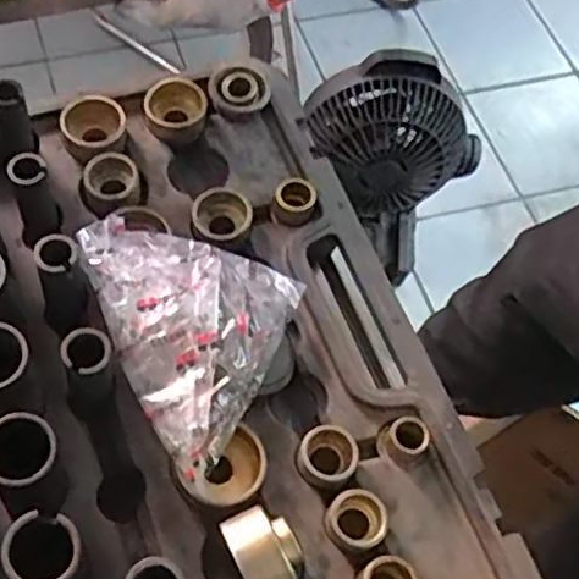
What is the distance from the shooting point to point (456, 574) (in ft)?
1.615

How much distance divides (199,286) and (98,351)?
0.101m

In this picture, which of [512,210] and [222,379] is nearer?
[222,379]

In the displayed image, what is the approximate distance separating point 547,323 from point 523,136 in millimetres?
1333

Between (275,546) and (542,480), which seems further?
(542,480)

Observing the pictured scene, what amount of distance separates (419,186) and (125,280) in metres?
0.906

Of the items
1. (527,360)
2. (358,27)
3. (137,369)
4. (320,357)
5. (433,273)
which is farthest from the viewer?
(358,27)

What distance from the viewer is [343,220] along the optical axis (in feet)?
1.968

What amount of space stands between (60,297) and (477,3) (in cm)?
168.0

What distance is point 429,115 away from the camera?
1293 millimetres

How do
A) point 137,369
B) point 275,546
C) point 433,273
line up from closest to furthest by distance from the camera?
1. point 275,546
2. point 137,369
3. point 433,273

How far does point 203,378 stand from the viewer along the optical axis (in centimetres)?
49.8

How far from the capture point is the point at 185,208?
59.8 cm

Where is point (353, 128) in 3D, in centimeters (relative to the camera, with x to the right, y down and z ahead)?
(10.2, -26.5, 128.0)

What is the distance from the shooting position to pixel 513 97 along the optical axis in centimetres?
194.2

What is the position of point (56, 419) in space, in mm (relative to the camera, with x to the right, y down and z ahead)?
(-169, 95, 521)

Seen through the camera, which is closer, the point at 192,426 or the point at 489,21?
the point at 192,426

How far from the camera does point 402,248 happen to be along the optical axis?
150.8 centimetres

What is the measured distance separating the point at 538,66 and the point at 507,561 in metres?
1.700

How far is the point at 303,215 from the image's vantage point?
1.969ft

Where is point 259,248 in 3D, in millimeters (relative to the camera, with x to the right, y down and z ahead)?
(-25, -32, 592)

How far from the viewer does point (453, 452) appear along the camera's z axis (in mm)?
521
